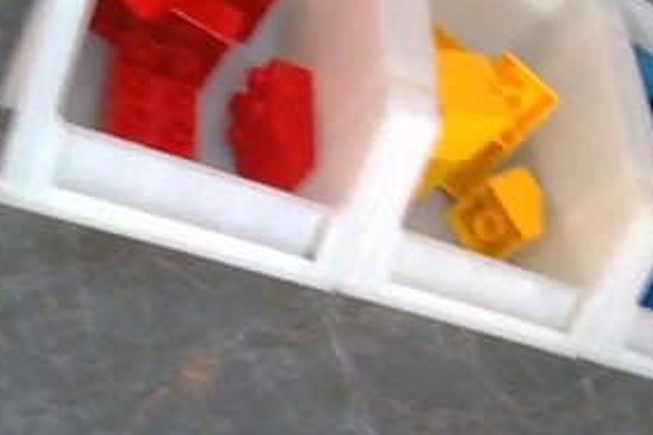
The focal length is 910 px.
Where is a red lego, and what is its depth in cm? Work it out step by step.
Pixel: (272, 133)
Endpoints: (230, 126), (313, 126)
Size in the image = 313 − 230 = 83 px
Real size ≈ 3.3 cm
Depth = focal length × real size / size in the image = 910 × 3.3 / 83 = 36.2 cm
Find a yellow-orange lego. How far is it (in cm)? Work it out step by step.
Pixel: (499, 216)
Endpoints: (482, 184), (520, 248)
Size in the image = √((520 − 482)² + (248 − 184)²) = 74 px
Real size ≈ 3.2 cm
Depth = focal length × real size / size in the image = 910 × 3.2 / 74 = 39.4 cm
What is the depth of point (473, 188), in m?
0.401
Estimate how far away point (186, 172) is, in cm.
29.0
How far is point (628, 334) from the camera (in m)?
0.388
